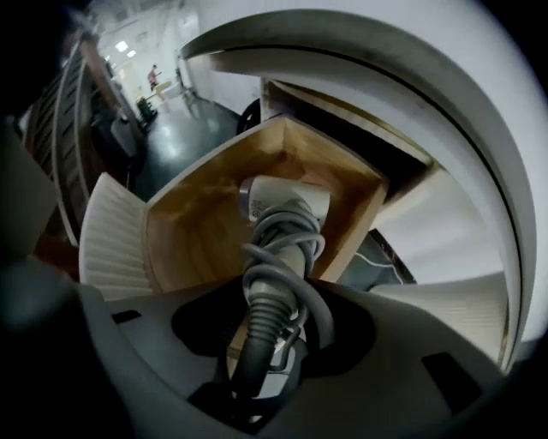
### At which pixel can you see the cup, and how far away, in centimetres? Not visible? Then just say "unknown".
unknown

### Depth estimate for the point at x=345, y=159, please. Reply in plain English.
18.4cm.

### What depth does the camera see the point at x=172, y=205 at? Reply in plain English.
Around 16.8cm.

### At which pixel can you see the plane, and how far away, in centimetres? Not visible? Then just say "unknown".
unknown

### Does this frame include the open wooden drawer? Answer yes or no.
Yes.

